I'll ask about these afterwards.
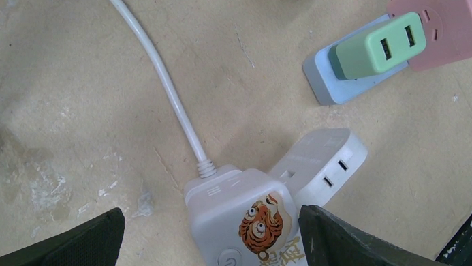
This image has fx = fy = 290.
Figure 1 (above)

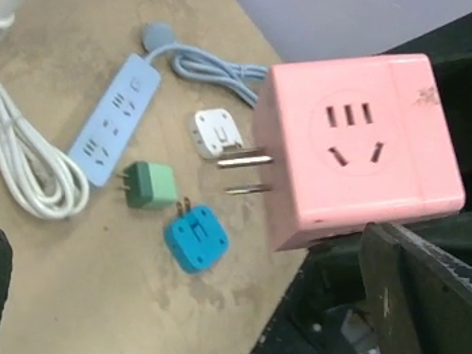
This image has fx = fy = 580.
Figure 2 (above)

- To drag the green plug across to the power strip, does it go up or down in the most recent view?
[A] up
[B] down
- [A]
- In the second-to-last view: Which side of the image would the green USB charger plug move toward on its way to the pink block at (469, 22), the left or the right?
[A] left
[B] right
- [B]
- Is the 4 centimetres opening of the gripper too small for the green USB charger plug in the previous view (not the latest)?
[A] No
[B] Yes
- [A]
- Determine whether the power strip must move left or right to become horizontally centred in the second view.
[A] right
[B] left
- [A]
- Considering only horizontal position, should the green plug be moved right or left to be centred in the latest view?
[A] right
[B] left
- [A]
